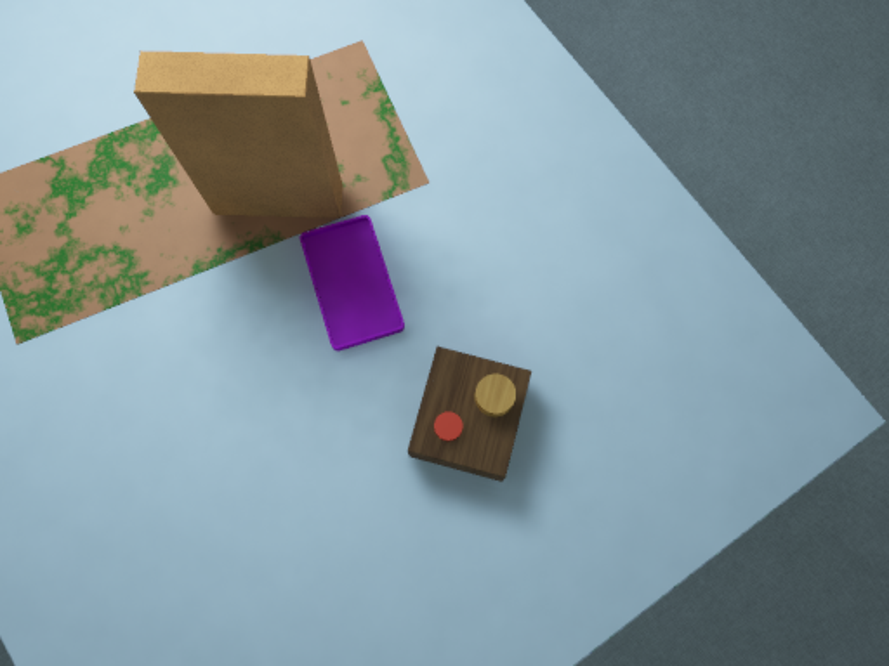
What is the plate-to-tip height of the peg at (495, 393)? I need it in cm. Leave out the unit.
2
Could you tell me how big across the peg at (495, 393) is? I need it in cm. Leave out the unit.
4
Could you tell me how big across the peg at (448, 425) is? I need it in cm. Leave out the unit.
3
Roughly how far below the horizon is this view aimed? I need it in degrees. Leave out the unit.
74
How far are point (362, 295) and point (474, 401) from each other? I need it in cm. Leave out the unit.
18
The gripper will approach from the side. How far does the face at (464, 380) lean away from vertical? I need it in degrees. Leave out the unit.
90
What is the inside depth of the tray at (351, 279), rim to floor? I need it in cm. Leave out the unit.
1
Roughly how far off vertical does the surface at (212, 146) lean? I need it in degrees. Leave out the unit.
0
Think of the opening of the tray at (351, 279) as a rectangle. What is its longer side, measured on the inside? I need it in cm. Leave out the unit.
13
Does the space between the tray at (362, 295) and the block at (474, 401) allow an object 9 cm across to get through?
no
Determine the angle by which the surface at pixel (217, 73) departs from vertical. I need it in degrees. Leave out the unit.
90
